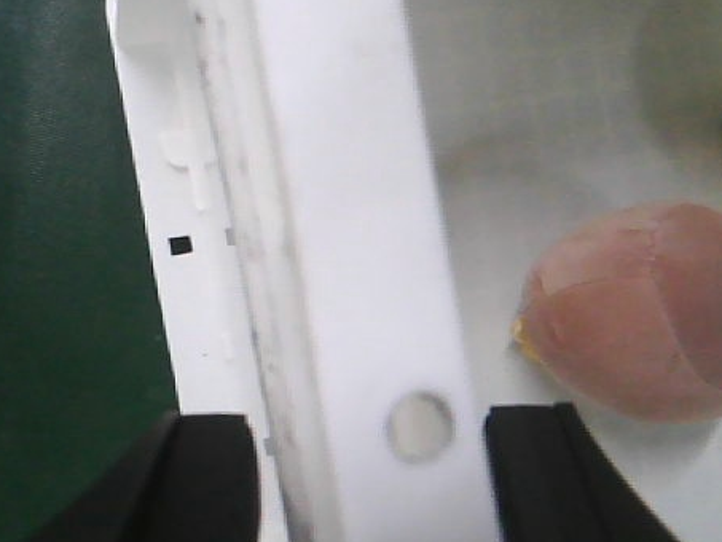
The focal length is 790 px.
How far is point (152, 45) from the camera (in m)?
0.25
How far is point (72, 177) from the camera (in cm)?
27.6
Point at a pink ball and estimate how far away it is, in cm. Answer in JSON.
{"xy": [654, 313], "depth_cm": 24.4}
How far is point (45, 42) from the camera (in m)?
0.28
